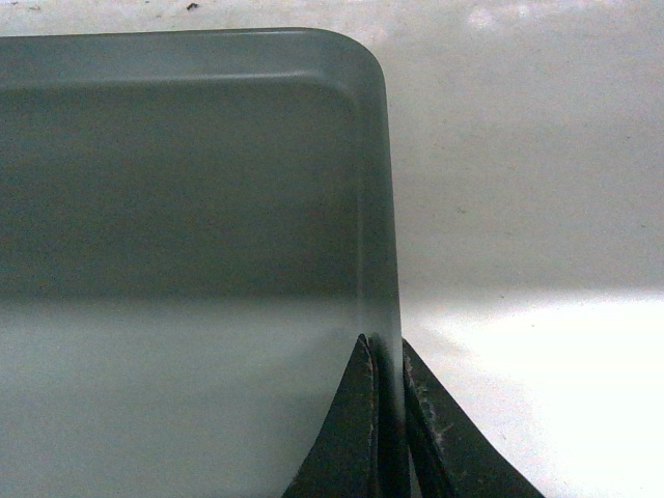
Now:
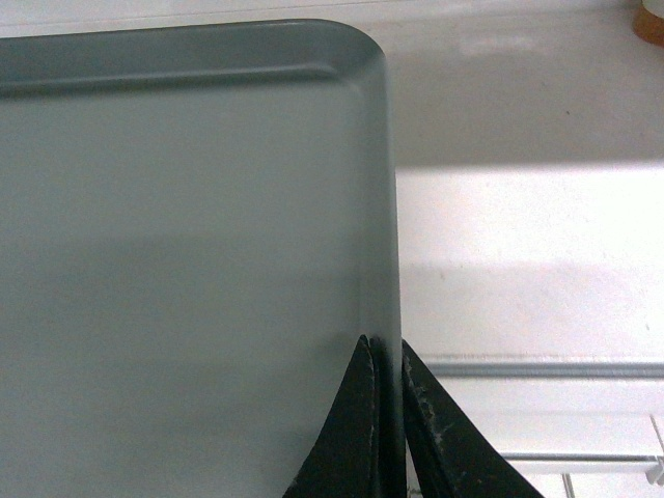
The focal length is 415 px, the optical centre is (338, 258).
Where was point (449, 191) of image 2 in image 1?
[522, 372]
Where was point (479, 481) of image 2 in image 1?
on the gripper
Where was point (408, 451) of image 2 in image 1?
on the gripper
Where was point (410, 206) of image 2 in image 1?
hidden
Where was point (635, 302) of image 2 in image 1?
out of view
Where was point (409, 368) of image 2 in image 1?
on the gripper
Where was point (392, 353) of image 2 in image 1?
on the gripper
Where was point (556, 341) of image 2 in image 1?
out of view
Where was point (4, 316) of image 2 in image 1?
out of view
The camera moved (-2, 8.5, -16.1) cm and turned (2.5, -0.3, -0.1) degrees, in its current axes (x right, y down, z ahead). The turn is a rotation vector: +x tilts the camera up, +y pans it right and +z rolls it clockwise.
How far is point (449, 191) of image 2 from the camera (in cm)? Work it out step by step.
Match in image 1: (522, 372)
Lens distortion: small
Corrected for the turn = (522, 372) rotated by (-2.5, 0.3, 0.1) degrees = (527, 392)
Parallax in y = 392 - 191 = 201 px
Pixels from centre = 392 - 258 = 134 px
Depth = (focal length * move down - pixels from centre * move ahead) / parallax = (415 * 8.5 - 134 * (-16.1)) / 201 = (3527.5 - (-2157.4)) / 201 = 5684.9 / 201 = 28.3 cm
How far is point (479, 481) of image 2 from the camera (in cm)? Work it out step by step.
Match in image 1: it moves with the camera, so can't triangulate
Estimated depth ≈ 6.1 cm
